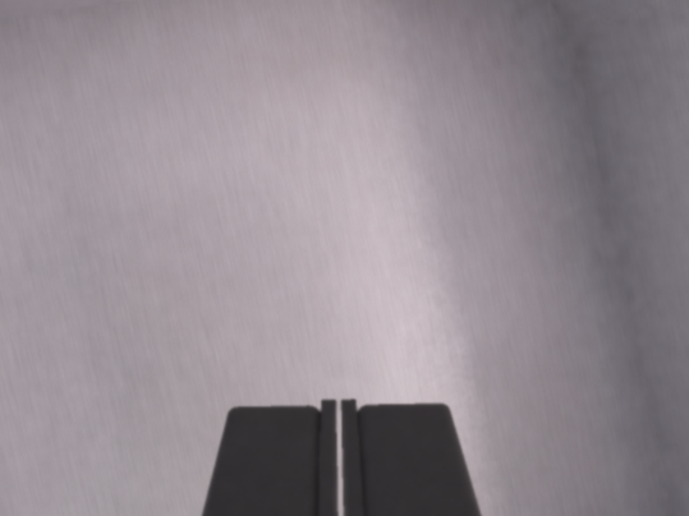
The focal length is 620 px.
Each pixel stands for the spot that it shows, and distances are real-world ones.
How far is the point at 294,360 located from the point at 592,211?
142 millimetres

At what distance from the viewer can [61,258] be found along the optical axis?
22.1 cm

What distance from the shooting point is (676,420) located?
0.26m

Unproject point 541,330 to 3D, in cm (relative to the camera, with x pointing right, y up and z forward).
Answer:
(8.3, -3.0, 26.1)

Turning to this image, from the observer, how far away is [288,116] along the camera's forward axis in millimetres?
239

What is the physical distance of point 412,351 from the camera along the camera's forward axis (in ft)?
0.82

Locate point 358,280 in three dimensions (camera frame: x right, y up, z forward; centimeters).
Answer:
(0.6, -0.9, 24.5)

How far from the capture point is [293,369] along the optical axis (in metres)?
0.24

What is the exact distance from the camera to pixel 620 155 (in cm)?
25.3

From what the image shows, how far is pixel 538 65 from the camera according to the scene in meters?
0.26

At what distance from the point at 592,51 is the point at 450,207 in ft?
0.29

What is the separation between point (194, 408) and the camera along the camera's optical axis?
0.758 ft

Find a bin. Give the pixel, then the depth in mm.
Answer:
[327,226], 242 mm
